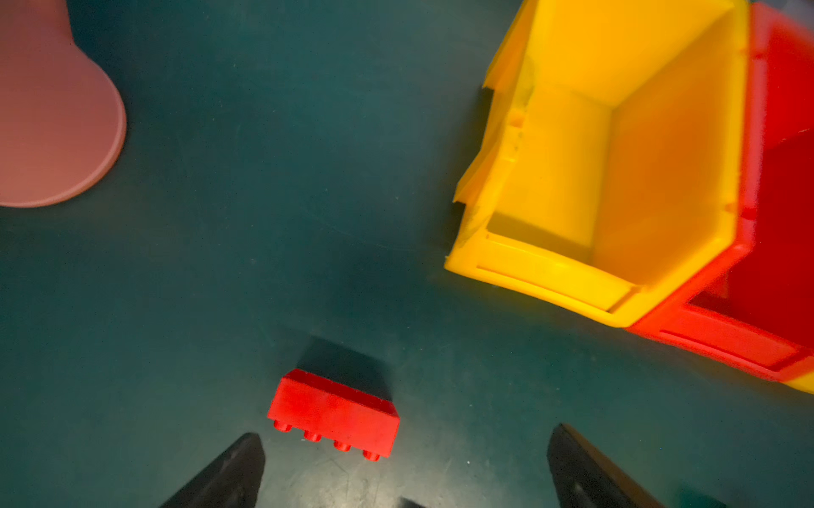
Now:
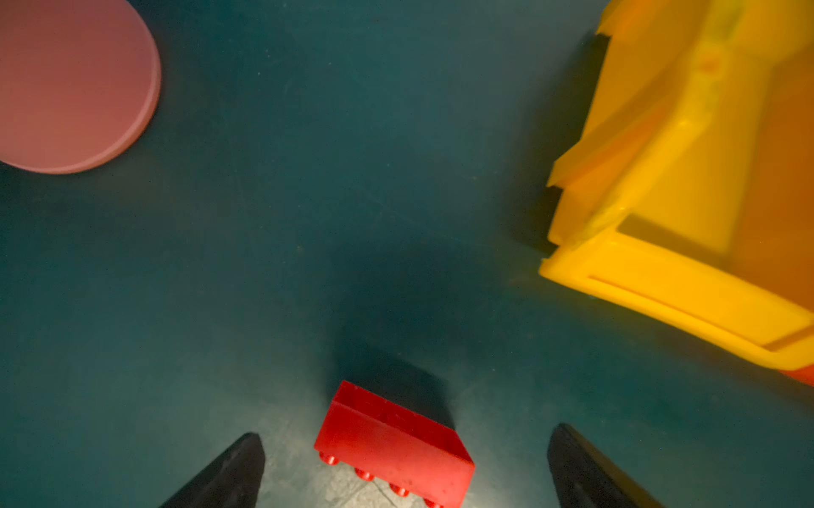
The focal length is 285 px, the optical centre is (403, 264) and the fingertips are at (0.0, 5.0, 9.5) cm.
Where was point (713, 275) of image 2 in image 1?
[560, 259]
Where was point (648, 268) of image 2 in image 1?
[515, 257]
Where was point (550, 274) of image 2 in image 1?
[452, 268]
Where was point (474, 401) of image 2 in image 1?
[407, 376]
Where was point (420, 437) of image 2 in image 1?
[355, 400]
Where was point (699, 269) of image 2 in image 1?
[550, 255]
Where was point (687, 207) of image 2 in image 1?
[558, 213]
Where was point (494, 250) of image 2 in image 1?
[415, 254]
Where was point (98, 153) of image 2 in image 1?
[68, 189]
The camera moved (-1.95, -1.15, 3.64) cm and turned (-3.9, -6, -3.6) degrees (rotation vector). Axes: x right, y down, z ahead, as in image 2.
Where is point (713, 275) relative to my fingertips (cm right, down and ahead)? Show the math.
Match in image 1: (560, 259)
Lens distortion: small
With the camera's turn undone = (560, 259) rotated by (3.9, 6, 3.6) degrees = (603, 250)
Disparity in x = 603 − 713 = -110 px
Pixels from centre = 603 − 403 = 200 px
Depth = (focal length × move right − pixels from centre × move ahead) / disparity = (285 × (-1.95) − 200 × 3.64) / (-110) = (-555.75 − 728) / (-110) = -1283.75 / (-110) = 11.7 cm
Right of the camera = (x − centre x) × depth / focal length = (713 − 403) × 11.7 / 285 = 12.7 cm
Down from the camera = (y − centre y) × depth / focal length = (275 − 264) × 11.7 / 285 = 0.5 cm
Offset = (right, down, depth) − fingertips = (12.7, 0.5, 11.7) − (0.0, 5.0, 9.5) = (12.7, -4.5, 2.2) cm
Would the fingertips close on that exact spot? no
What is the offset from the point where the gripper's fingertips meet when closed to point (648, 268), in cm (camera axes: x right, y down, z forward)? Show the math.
Match in image 1: (515, 257)
Lens distortion: small
With the camera's turn undone = (515, 257) rotated by (3.9, 6, 3.6) degrees = (552, 245)
Disparity in x = 552 − 648 = -96 px
Pixels from centre = 552 − 403 = 149 px
Depth = (focal length × move right − pixels from centre × move ahead) / disparity = (285 × (-1.95) − 149 × 3.64) / (-96) = (-555.75 − 542.36) / (-96) = -1098.11 / (-96) = 11.4 cm
Right of the camera = (x − centre x) × depth / focal length = (648 − 403) × 11.4 / 285 = 9.8 cm
Down from the camera = (y − centre y) × depth / focal length = (268 − 264) × 11.4 / 285 = 0.2 cm
Offset = (right, down, depth) − fingertips = (9.8, 0.2, 11.4) − (0.0, 5.0, 9.5) = (9.8, -4.8, 1.9) cm
Would the fingertips close on that exact spot? no
